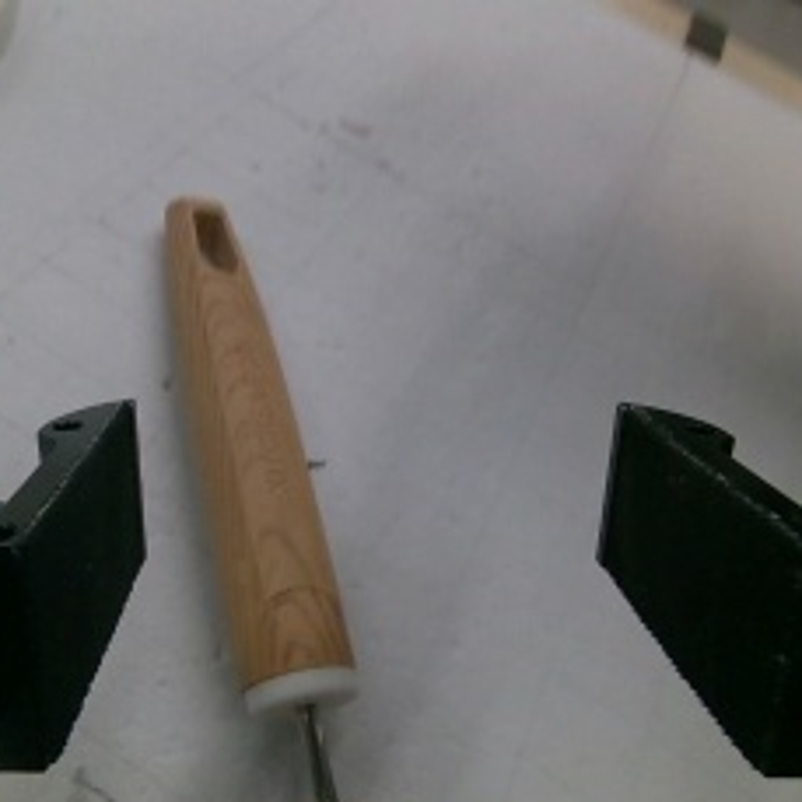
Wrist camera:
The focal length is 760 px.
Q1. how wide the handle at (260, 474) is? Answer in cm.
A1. I'd estimate 2.0 centimetres.

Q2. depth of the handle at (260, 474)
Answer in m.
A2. 0.141 metres or so.

